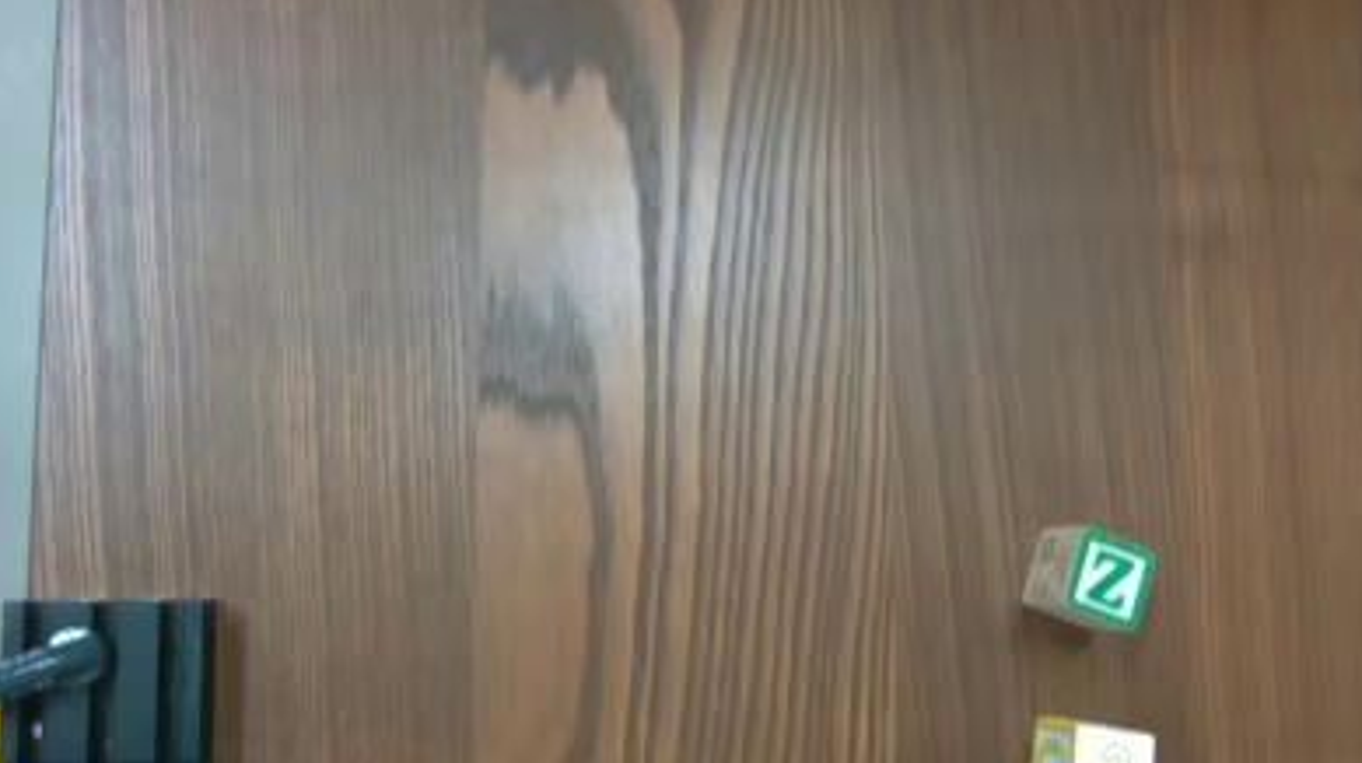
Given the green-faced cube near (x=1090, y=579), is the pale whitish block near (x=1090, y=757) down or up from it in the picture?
Down.
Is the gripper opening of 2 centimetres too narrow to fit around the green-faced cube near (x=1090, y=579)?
Yes.
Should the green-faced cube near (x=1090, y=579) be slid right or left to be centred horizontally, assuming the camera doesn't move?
Left.
